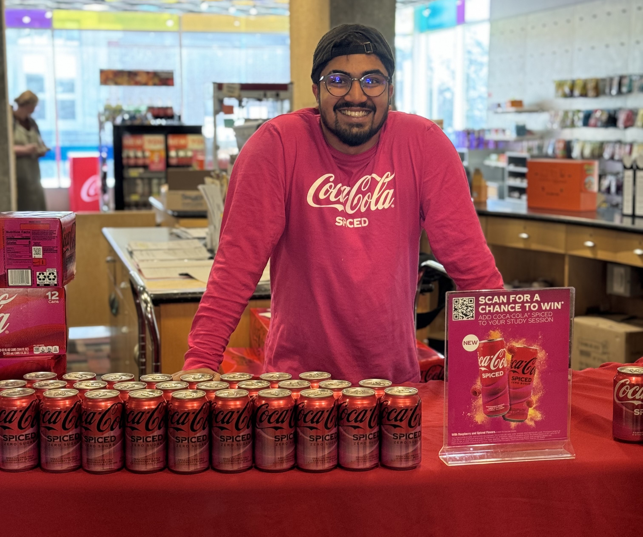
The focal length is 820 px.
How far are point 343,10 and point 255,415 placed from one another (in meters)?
4.11

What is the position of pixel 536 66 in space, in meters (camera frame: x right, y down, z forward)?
(3.07, -2.88, 11.73)

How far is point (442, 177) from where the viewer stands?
6.74 feet

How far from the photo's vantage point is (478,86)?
16.0 meters

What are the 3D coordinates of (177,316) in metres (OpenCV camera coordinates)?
(-0.61, 0.20, 3.46)

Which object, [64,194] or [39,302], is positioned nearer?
[39,302]

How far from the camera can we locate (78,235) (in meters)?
6.98

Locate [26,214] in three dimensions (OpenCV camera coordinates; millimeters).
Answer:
(-722, -132, 2008)

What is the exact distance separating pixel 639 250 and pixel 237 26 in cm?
1322

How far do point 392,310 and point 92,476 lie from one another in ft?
2.89

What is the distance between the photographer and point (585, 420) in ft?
5.79

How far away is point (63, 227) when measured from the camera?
1930mm

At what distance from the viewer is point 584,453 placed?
5.25 ft

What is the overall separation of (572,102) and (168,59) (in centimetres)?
875

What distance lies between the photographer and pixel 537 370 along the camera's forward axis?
1578 millimetres

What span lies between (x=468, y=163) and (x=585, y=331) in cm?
662

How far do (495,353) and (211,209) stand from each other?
2.99 metres

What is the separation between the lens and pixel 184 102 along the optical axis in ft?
54.7

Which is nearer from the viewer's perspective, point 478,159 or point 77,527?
point 77,527

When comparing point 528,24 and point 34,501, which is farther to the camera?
point 528,24

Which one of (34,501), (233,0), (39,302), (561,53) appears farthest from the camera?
(233,0)

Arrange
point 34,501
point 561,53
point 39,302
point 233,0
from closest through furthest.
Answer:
point 34,501, point 39,302, point 561,53, point 233,0

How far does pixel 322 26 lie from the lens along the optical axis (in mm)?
5453
